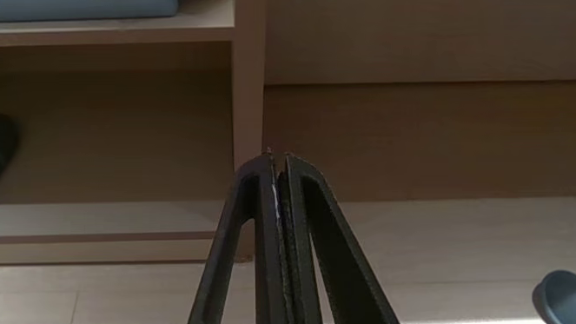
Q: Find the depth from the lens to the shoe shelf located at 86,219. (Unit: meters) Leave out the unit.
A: 0.906
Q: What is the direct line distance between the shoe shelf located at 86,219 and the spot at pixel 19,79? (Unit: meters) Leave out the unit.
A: 0.477
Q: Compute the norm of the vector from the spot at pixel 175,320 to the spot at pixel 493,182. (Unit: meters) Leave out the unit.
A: 0.673
